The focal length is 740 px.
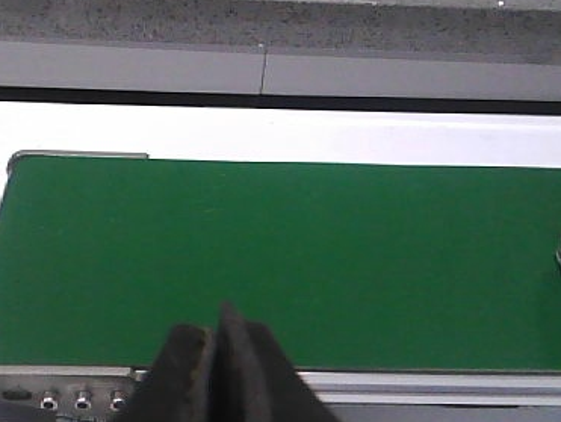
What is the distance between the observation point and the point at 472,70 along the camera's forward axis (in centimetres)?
61.2

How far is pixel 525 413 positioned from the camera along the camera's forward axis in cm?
40.3

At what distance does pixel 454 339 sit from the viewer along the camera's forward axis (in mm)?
344

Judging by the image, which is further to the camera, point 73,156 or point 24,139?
point 24,139

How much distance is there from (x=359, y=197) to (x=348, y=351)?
4.39 inches

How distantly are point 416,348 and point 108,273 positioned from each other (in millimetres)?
146

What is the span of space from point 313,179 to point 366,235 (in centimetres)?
5.2

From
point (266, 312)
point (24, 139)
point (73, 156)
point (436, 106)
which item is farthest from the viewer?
point (436, 106)

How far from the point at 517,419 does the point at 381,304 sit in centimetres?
10.6

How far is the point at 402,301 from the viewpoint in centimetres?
35.8

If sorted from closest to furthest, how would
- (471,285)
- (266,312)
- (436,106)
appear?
(266,312) → (471,285) → (436,106)

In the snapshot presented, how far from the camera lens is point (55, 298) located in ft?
1.098

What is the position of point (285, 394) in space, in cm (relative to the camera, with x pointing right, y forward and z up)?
(0.0, 8.9, -2.2)

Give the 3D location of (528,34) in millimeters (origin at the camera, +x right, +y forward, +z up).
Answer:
(188, 590, 135)

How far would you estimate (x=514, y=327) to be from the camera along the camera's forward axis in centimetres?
35.4

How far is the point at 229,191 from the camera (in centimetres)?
41.0

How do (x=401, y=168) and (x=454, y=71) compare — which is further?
(x=454, y=71)

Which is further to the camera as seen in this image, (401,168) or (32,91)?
(32,91)

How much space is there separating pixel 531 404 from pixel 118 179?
0.234m

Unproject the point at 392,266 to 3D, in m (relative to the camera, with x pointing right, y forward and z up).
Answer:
(0.055, 0.377, -0.028)

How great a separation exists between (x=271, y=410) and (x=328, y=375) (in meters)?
0.244

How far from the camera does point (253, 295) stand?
1.152 ft

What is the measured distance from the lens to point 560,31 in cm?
59.0
